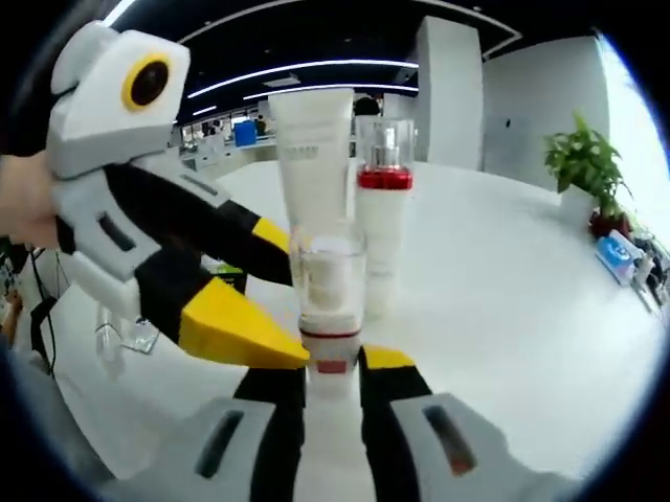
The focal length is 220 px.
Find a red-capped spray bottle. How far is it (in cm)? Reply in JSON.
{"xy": [384, 140], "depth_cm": 12.5}
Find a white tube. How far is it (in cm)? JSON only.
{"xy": [312, 119], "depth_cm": 12.8}
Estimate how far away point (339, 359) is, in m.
0.098
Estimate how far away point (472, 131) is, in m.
1.948
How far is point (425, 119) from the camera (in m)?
2.129
